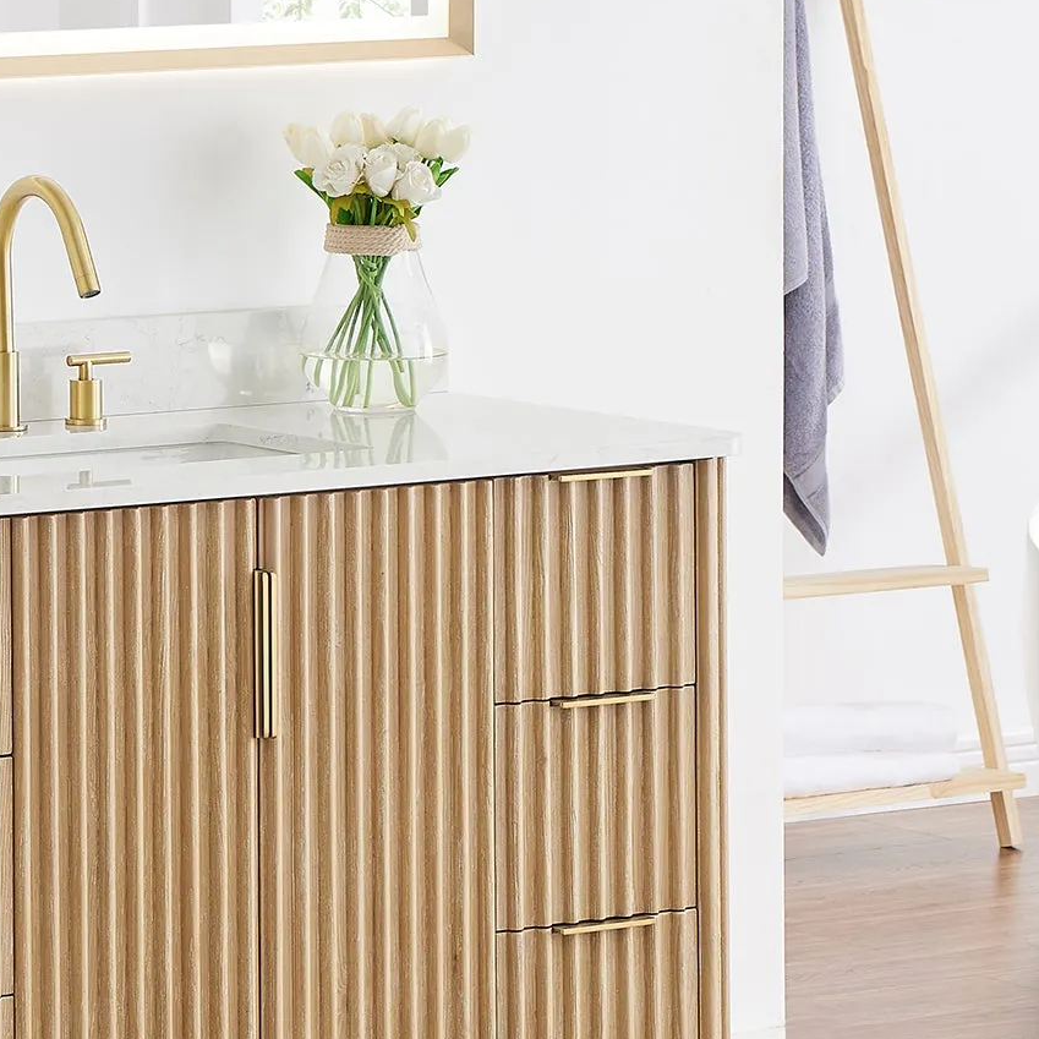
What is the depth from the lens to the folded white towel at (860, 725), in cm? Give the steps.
Edge pixels: (783, 729), (958, 725)
Real size parallel to the image plane ≈ 26.4 cm
Apparent size = √((958 - 783)² + (729 - 725)²) = 175 px
Focal length ≈ 3810 px
Distance from the camera = focal length × real size / apparent size = 3810 × 26.4 / 175 = 574.8 cm
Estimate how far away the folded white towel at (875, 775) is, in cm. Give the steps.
Edge pixels: (782, 770), (967, 764)
Real size parallel to the image plane ≈ 27.7 cm
Apparent size = √((967 - 782)² + (770 - 764)²) = 185 px
Distance from the camera = focal length × real size / apparent size = 3810 × 27.7 / 185 = 570.5 cm
